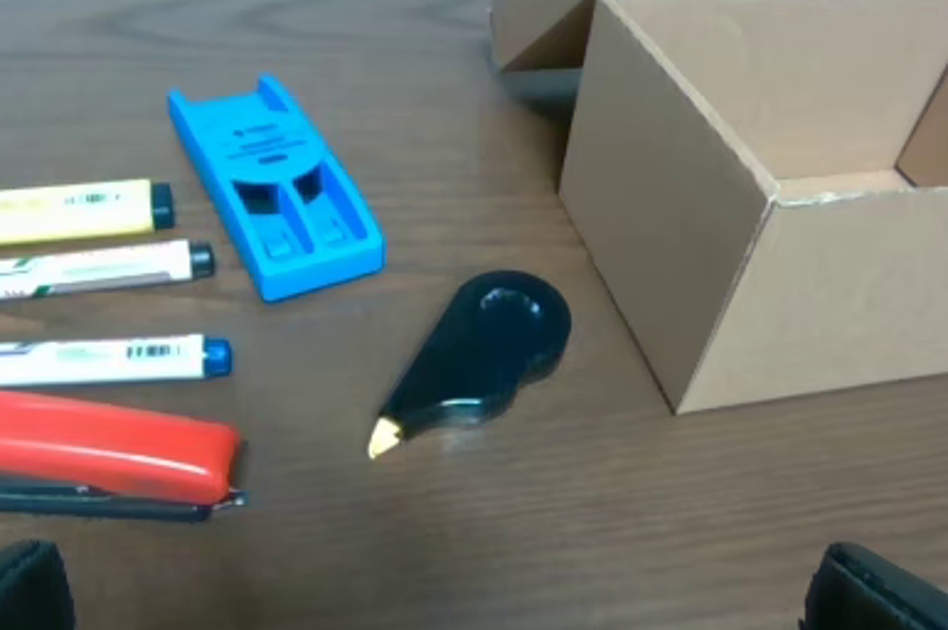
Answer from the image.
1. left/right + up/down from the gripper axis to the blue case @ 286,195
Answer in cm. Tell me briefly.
You'd move 6.0 cm left and 3.3 cm down.
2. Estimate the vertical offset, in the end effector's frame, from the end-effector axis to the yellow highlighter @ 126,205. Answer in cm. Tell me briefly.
Go 3.7 cm down.
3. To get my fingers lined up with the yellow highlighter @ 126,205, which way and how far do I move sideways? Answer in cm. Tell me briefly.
Just about 12.8 cm left.
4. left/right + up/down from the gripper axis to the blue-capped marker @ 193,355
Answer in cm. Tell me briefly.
Move the gripper 8.4 cm left and 6.7 cm down.
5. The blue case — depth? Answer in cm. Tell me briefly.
I'd say 33.0 cm.
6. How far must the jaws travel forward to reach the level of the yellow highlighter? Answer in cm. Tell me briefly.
24.6 cm forward.
